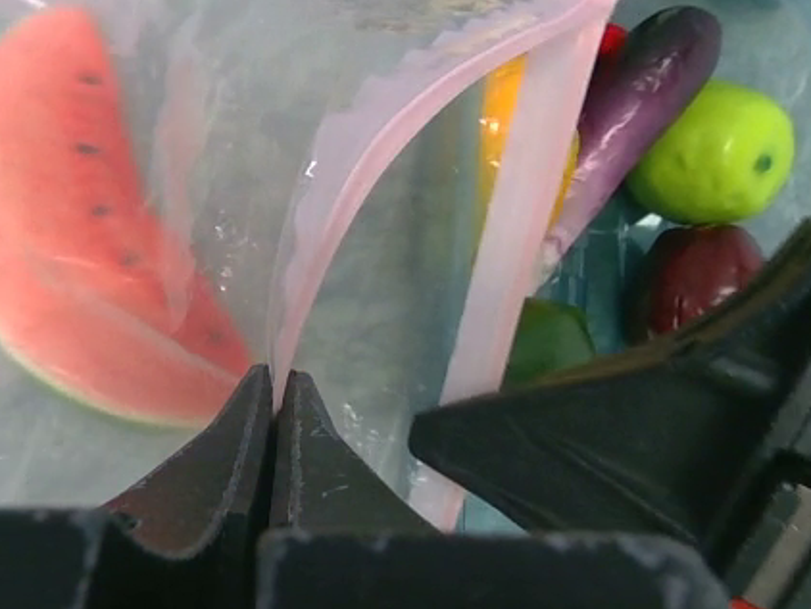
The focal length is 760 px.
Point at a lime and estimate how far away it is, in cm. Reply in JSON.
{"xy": [715, 168], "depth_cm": 36.8}
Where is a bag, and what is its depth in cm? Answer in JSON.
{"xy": [20, 148], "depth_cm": 28.8}
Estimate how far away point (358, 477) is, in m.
0.091
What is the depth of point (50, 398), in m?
0.300
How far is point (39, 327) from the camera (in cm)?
28.8
